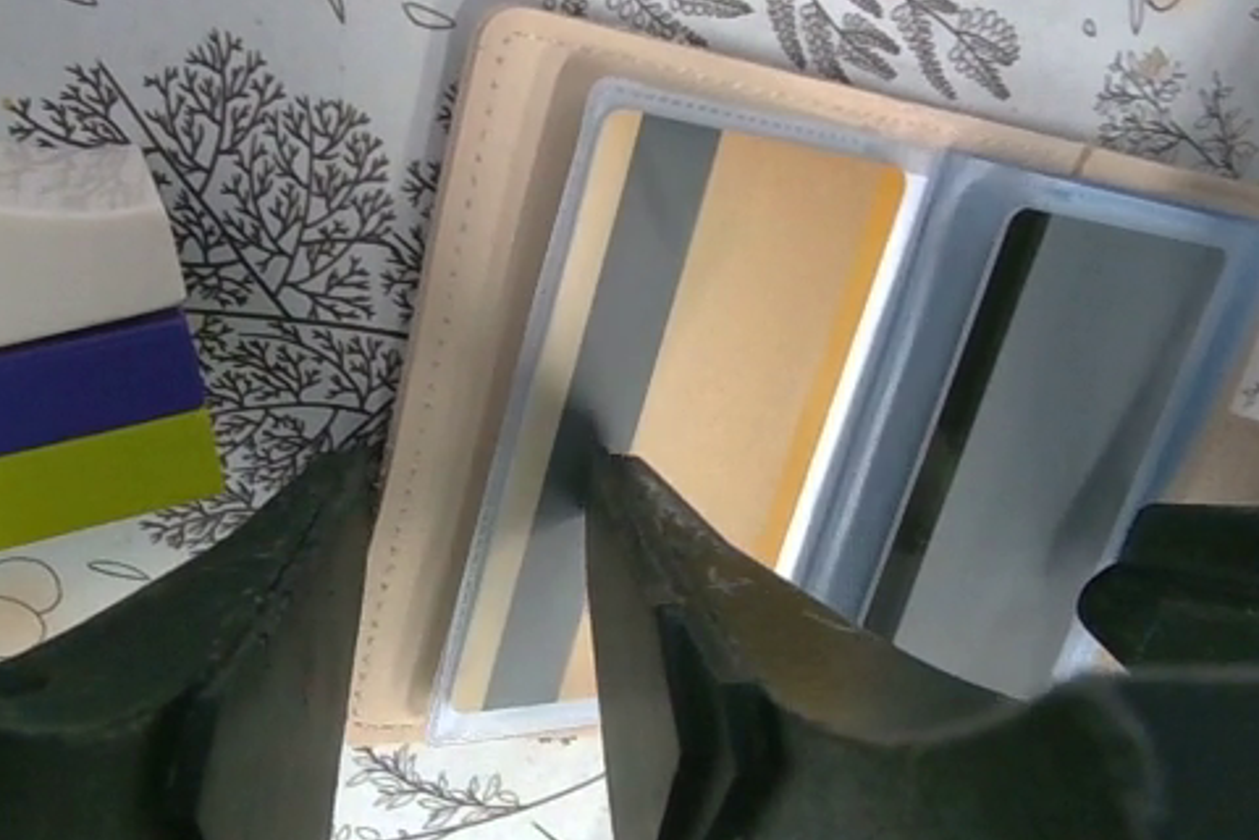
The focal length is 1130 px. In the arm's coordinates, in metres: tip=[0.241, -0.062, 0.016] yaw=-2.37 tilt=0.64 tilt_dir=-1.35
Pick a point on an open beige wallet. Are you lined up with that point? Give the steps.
Open beige wallet: at (494, 276)
Spot straight below the gripper: (465, 459)
Error right in the picture ~ 0.003 m
Error up in the picture ~ 0.026 m
Picture right, in the arm's axes = (cos(yaw), sin(yaw)) = (cos(-2.37), sin(-2.37)) = (-0.717, -0.697)
Picture up, in the arm's axes = (-sin(yaw), cos(yaw)) = (0.697, -0.717)
Move = error right * picture right + error up * picture up = 0.003 * (-0.717, -0.697) + 0.026 * (0.697, -0.717) = (0.016, -0.021) m
New position = tip + move = (0.241, -0.062) + (0.016, -0.021) = (0.257, -0.083) m
Length of the move = sqrt(0.016**2 + (-0.021)**2) = 0.026 m
Lined up (within 0.02 m)? 0.026 >= 0.02, so no
